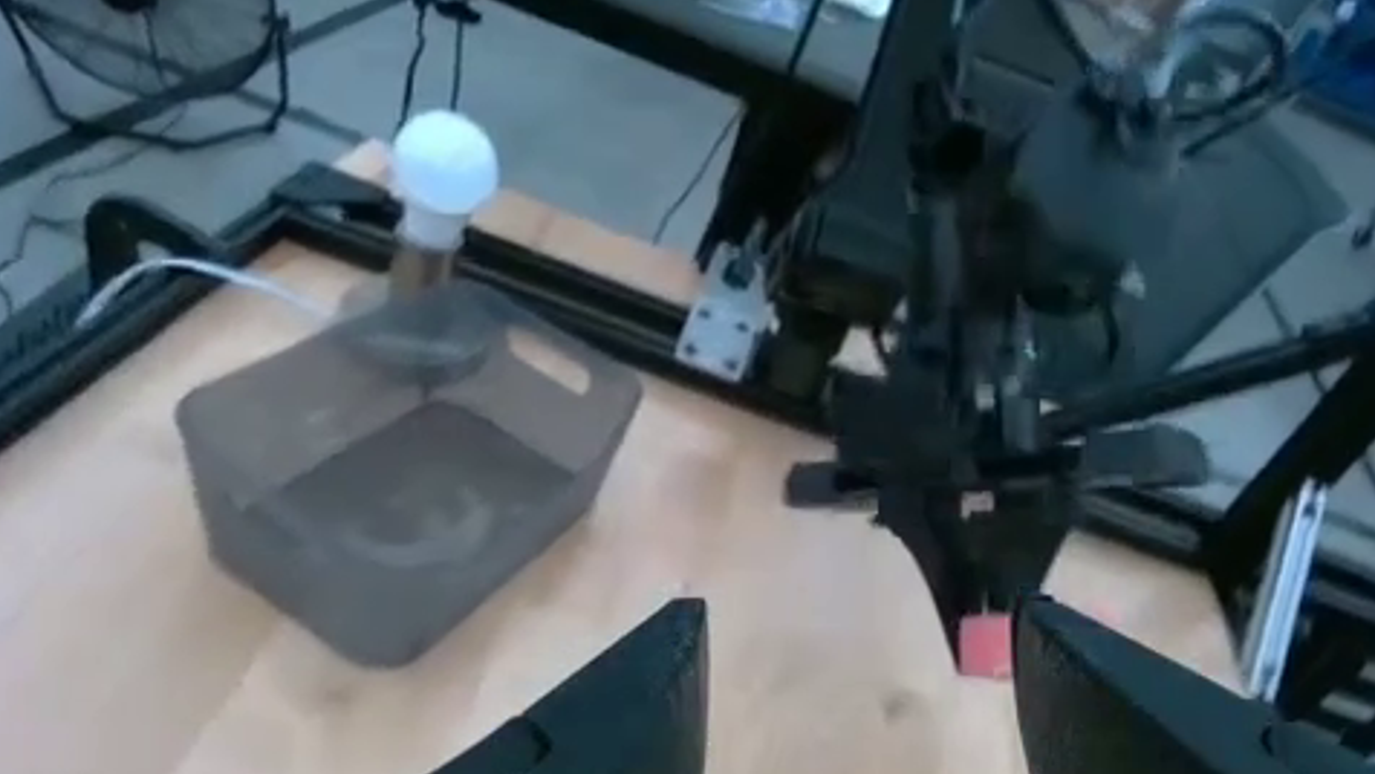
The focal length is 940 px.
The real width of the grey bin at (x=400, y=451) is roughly 20.9cm.
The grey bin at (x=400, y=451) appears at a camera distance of 52.7cm.
